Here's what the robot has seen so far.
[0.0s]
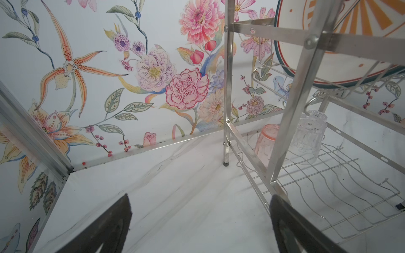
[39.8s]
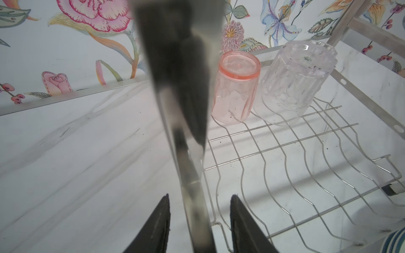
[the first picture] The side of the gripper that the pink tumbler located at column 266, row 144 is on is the right.
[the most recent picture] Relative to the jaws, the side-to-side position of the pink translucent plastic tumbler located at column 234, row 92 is 4.6 cm to the right.
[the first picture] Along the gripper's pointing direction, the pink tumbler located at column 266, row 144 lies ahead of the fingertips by 20.5 cm.
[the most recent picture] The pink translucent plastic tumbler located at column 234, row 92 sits 18.3 cm from the camera.
